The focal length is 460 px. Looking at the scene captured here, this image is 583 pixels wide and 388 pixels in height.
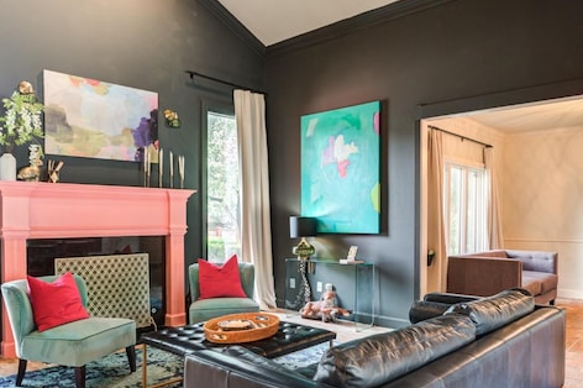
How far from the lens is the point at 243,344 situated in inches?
116

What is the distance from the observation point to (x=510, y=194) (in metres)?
7.93

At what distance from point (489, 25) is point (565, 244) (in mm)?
4449

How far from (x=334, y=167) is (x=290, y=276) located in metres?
1.60

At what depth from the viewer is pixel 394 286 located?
5.09 metres

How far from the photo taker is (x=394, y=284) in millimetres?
5088

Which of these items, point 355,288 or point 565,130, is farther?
point 565,130

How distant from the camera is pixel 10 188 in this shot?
163 inches

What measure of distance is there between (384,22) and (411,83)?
816 mm

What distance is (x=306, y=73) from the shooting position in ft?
20.0

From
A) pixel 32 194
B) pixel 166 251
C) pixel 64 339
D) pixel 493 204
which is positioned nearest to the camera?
pixel 64 339

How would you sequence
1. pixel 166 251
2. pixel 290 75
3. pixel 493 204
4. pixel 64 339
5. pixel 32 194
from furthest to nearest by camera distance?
pixel 493 204 > pixel 290 75 > pixel 166 251 > pixel 32 194 > pixel 64 339

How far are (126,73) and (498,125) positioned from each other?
5525mm

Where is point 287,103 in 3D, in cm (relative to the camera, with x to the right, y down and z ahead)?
(-5, -124, 632)

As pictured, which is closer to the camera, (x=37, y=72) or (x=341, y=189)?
(x=37, y=72)

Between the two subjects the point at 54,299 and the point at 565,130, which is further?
the point at 565,130

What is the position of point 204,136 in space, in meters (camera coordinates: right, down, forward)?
(-1.10, -0.72, 5.85)

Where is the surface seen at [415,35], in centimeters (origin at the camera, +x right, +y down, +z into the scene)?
(136, -173, 502)

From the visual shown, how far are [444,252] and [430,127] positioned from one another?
1684 millimetres

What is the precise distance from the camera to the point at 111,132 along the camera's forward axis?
5.02 m

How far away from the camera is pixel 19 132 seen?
4318mm

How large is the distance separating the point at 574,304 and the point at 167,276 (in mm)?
5709

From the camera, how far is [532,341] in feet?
8.02
